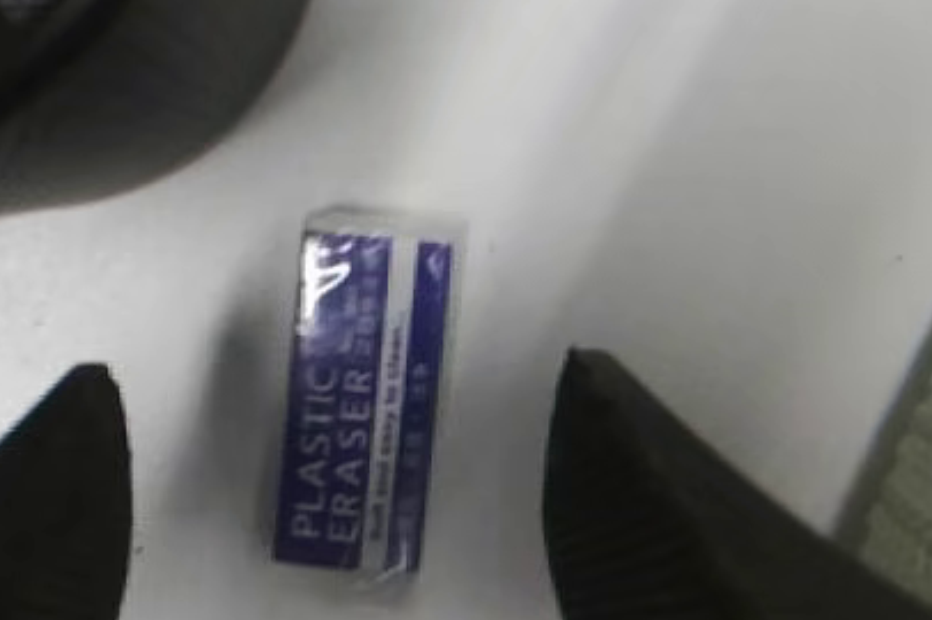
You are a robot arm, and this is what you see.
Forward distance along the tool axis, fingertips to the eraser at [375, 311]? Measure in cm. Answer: 1.4 centimeters.
